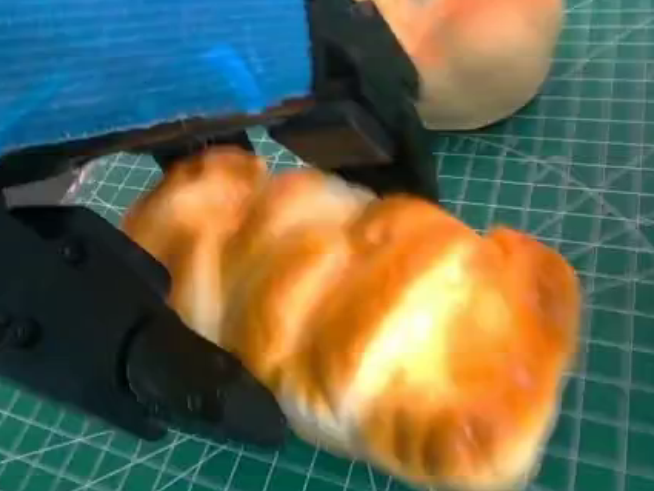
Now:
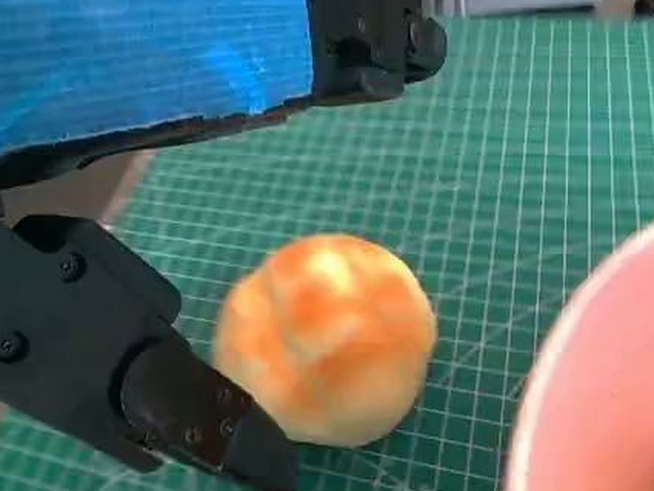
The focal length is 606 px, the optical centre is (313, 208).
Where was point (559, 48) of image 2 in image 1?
out of view
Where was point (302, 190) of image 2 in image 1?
out of view
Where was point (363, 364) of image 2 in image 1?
out of view
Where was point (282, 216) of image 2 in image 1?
out of view
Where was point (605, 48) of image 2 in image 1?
out of view
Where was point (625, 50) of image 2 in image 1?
out of view
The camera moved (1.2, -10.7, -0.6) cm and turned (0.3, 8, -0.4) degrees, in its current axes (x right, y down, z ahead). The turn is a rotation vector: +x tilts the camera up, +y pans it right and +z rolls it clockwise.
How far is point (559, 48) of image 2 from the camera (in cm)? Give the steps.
Same point in image 1: out of view, so can't triangulate
Estimated depth ~ 32.0 cm
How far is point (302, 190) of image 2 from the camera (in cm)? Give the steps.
Same point in image 1: out of view, so can't triangulate
Estimated depth ~ 29.1 cm
